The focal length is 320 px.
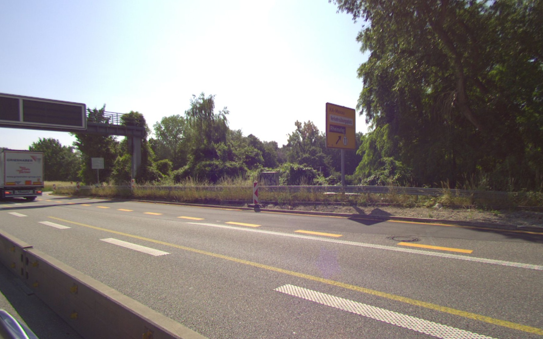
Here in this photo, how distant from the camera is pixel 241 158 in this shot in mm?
30003

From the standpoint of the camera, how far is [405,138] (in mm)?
20250

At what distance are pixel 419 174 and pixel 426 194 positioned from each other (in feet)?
20.9

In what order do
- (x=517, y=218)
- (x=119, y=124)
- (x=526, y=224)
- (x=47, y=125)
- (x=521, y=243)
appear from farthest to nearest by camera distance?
(x=119, y=124)
(x=47, y=125)
(x=517, y=218)
(x=526, y=224)
(x=521, y=243)

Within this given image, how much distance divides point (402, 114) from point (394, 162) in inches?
141

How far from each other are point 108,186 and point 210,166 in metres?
13.7

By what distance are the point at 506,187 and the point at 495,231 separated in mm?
7128

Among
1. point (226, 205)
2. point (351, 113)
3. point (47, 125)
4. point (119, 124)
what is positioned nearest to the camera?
point (351, 113)

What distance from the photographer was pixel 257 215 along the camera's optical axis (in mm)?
13343

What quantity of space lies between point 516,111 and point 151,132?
2789cm

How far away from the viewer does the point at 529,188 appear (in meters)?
13.5

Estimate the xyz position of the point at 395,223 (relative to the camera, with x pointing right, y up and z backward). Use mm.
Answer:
(3900, -1633, -9978)

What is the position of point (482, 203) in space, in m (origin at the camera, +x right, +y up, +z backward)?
(7.74, -1.22, -11.56)

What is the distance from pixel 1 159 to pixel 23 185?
336 centimetres

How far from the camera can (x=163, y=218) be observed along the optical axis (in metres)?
13.1

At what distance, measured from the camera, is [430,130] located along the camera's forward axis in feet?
67.0

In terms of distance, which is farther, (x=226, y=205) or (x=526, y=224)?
(x=226, y=205)

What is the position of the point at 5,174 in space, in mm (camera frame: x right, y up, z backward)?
(-19438, -363, -24132)

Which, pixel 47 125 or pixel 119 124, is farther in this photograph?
pixel 119 124

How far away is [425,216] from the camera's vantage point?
11.1 metres

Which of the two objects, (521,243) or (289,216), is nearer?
(521,243)

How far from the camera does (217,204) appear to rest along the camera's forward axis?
18184 mm

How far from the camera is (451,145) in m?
17.9
